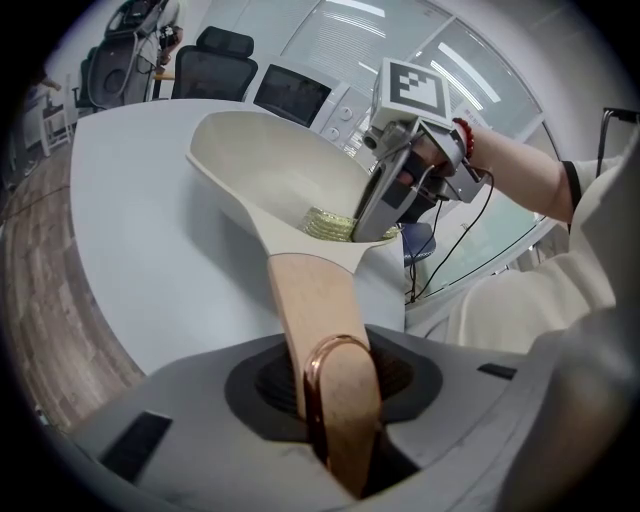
Query: How much distance separates the camera from the point at <198, 206>? No need to be exact.
Result: 15 centimeters
Query: How much distance separates the camera from the point at <200, 286>? No need to be exact.
Result: 11 centimeters
Query: How much distance separates the camera from the point at <377, 316>? No need to be exact.
Result: 21 centimeters
Query: How much distance separates the camera from the point at <215, 338>? No need to be exact.
Result: 10 centimeters
Query: How much distance separates the camera from the point at <443, 162>? No need to be exact.
Result: 10 centimeters
Query: How much distance separates the camera from the point at <323, 181>? No need to be exact.
Result: 30 centimeters
Query: Tell me if the point at <394, 203> is nearer to the camera than 8 centimeters. (Y/N)
Result: N
